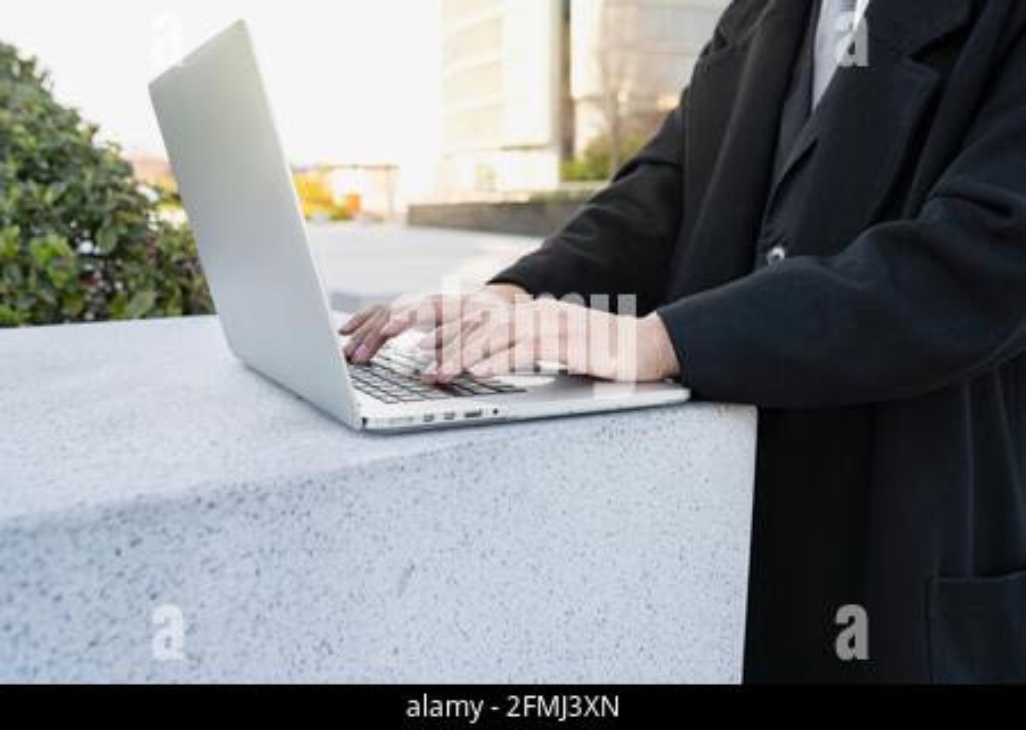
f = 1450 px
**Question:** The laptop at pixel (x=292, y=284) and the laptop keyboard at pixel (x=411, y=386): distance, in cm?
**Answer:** 12.9

